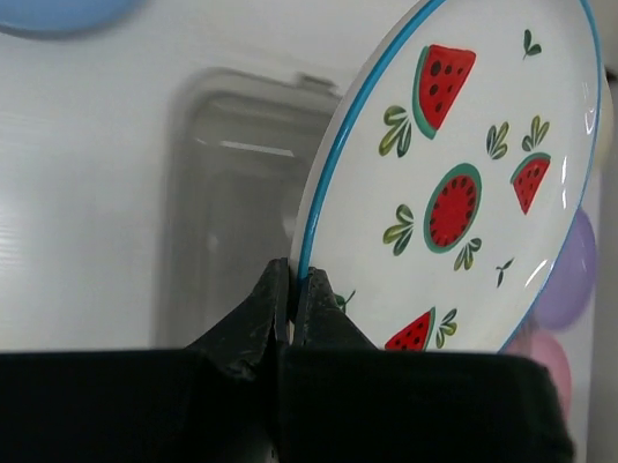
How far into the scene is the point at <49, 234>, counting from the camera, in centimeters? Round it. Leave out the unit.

35

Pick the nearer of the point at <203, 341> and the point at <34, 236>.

point at <203, 341>

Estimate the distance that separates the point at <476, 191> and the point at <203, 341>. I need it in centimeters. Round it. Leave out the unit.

15

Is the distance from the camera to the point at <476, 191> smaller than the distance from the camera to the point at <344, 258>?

no

